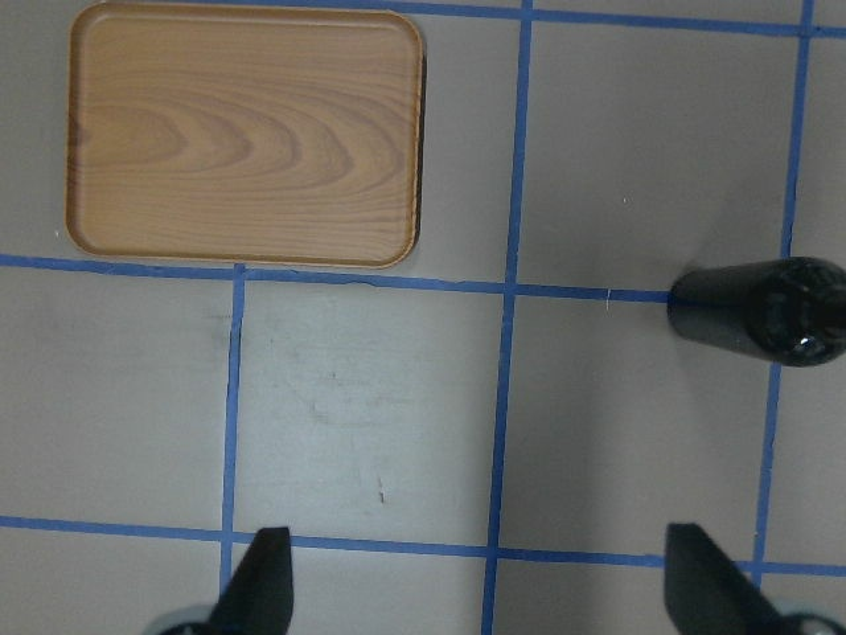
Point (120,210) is 0.0 in above the table.
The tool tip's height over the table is 15.1 in.
